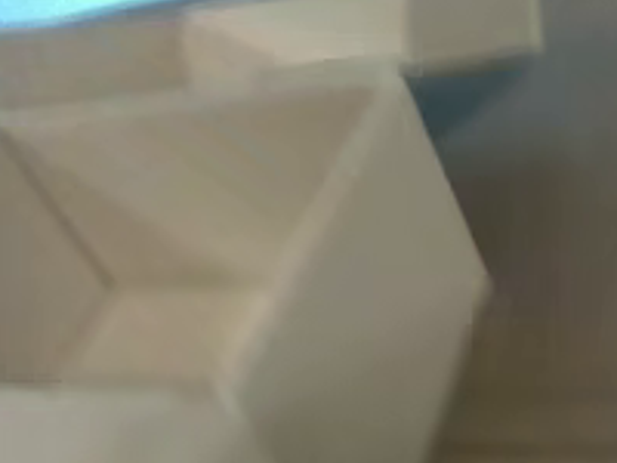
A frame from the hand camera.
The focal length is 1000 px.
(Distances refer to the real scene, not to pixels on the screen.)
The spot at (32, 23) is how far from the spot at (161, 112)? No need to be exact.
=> 47 cm
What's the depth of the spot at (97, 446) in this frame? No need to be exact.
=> 29 cm
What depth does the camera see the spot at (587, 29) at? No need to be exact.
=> 49 cm
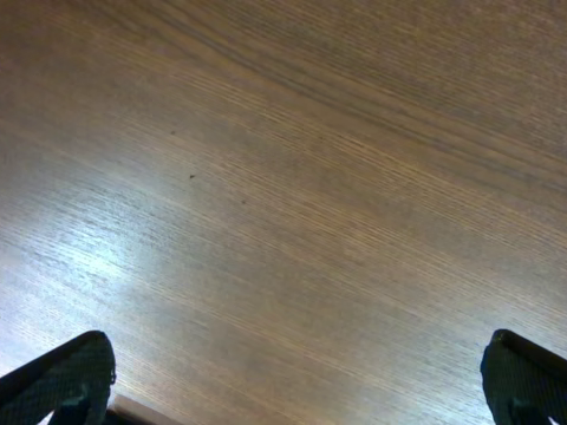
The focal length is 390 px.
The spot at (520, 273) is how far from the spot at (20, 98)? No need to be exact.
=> 37 cm
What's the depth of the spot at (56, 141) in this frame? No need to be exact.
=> 29 cm
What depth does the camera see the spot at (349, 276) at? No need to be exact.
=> 27 cm
